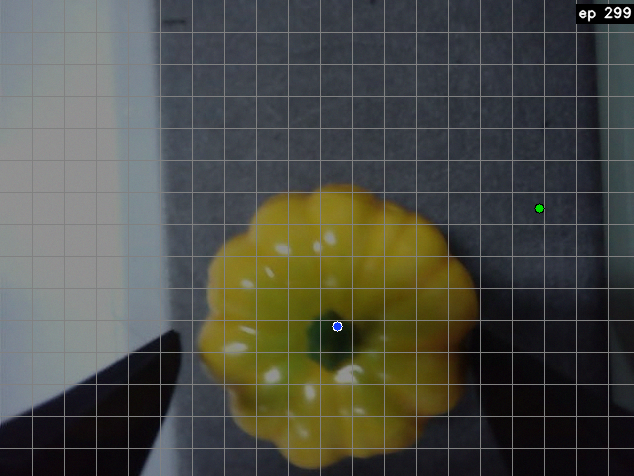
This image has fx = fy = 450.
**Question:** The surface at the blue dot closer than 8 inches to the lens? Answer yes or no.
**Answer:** Yes.

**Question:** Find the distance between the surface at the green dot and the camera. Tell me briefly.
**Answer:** The depth is 6.4 inches.

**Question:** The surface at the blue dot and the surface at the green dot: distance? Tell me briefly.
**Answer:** Close to 3.8 inches.

